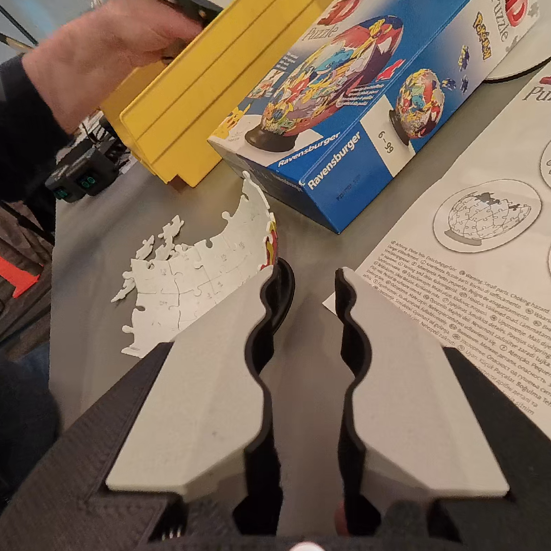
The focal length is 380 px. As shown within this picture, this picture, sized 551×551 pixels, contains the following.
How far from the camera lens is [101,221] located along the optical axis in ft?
2.056

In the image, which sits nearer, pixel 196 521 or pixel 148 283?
pixel 196 521

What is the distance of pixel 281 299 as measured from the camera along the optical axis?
0.243 m

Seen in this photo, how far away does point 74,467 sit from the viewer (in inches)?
2.59

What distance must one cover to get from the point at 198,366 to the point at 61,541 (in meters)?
0.040

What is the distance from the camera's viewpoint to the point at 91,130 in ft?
3.857

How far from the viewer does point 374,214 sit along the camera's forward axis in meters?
0.243

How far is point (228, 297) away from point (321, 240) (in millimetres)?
157

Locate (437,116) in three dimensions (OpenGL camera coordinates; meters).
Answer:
(0.105, 0.100, -0.244)

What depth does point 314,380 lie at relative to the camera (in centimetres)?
19.2

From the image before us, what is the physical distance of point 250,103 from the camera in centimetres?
36.2

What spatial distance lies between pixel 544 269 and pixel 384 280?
7.5 centimetres

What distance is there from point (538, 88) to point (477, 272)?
0.435 feet

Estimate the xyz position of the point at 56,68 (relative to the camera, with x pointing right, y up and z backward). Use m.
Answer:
(-0.243, 0.230, -0.476)

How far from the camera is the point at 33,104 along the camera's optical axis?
483 mm

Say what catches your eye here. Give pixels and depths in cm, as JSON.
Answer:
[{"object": "half-built ball", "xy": [196, 277], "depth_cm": 28.6}]
